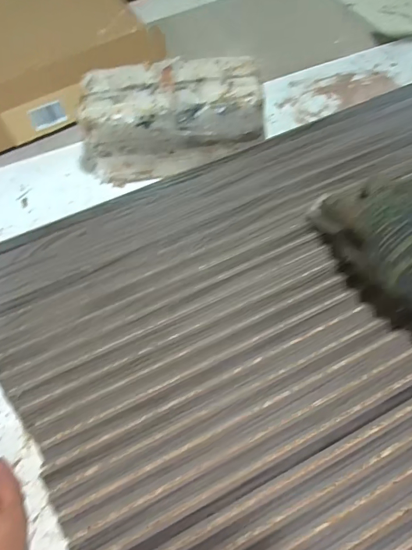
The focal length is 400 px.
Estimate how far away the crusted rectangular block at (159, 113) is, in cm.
53.4
